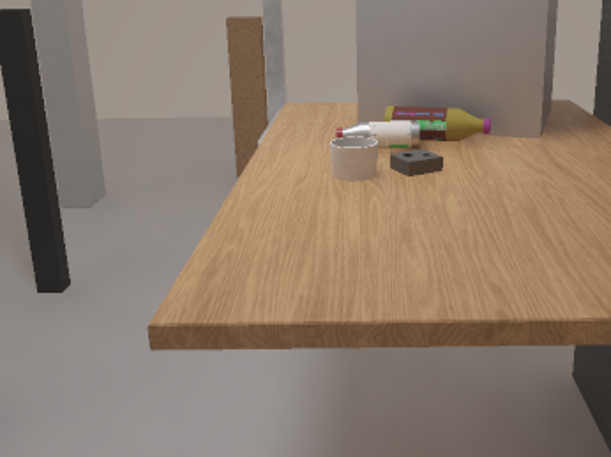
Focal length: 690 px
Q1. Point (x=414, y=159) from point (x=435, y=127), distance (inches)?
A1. 8 inches

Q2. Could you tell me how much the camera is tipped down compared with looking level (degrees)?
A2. 21 degrees

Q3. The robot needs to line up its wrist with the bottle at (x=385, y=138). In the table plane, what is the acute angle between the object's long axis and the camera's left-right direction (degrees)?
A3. 4 degrees

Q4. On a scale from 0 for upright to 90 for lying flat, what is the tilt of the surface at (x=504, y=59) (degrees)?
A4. 0 degrees

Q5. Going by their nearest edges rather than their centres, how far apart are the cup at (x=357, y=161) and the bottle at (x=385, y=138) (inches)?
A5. 5 inches

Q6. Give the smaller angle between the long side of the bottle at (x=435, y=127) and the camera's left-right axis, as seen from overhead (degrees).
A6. 19 degrees

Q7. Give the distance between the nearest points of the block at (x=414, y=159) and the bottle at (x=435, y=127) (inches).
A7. 5 inches

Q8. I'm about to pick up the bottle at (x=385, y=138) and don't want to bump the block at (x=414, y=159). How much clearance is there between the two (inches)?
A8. 3 inches

